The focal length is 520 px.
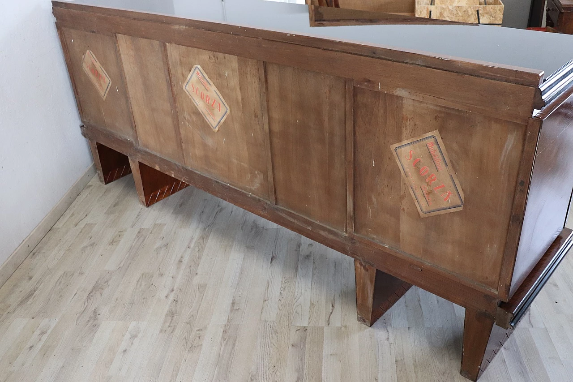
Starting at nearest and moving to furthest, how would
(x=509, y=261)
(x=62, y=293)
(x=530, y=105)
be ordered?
(x=530, y=105) < (x=509, y=261) < (x=62, y=293)

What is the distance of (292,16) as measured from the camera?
170 centimetres

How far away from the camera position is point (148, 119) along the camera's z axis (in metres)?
2.06

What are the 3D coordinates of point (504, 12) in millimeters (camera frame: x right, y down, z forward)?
(1724, -1407, 4078)

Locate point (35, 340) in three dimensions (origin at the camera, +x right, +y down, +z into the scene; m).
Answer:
(-0.83, 0.49, 1.70)

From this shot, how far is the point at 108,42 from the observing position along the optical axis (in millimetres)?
2027

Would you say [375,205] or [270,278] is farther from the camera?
[270,278]

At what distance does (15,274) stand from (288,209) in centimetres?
114

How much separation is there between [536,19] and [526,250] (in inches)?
129

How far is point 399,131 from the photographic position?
1278mm

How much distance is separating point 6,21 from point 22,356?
1267 millimetres

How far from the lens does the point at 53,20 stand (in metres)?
2.27

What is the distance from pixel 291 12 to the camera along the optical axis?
179 centimetres

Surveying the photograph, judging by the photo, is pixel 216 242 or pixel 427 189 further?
pixel 216 242

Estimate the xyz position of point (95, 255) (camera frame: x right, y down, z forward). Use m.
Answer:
(-0.78, 0.26, 2.10)

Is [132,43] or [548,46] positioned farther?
[132,43]

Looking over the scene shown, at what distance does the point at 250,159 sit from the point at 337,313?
1.96ft

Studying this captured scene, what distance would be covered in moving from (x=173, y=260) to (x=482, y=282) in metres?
1.20

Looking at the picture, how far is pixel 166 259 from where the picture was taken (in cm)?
205

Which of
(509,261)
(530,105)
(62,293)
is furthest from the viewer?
(62,293)

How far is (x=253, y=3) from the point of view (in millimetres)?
1951

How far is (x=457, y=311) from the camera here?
5.70ft

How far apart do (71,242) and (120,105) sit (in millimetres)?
618
